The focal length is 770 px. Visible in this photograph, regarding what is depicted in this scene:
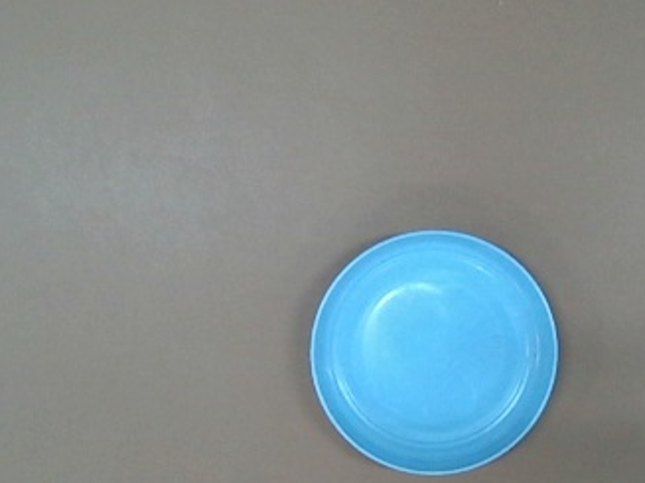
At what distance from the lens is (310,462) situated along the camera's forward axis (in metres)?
0.64

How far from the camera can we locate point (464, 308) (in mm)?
623

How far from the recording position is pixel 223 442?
64.4 cm

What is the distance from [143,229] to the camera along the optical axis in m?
0.65

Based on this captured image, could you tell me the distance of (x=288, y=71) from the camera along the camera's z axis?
2.109 ft

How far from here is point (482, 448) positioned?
0.61 m

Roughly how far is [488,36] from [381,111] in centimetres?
10.5

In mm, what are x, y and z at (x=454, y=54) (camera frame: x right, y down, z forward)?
(109, -151, 631)

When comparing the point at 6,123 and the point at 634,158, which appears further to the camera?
the point at 6,123

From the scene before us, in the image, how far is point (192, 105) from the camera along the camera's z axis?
649 millimetres

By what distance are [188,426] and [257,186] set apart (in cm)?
21.0

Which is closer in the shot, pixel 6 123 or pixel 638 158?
pixel 638 158

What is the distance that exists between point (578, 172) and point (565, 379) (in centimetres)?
17.3

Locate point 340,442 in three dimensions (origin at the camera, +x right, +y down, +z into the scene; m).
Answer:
(0.016, 0.170, 0.636)

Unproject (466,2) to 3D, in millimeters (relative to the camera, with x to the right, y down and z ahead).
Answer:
(118, -192, 631)

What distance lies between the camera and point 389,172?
25.00 inches

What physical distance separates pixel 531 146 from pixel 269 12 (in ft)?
0.78

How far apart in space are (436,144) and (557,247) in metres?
0.13

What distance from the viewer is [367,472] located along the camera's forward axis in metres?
0.63

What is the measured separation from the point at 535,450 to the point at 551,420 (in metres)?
0.03
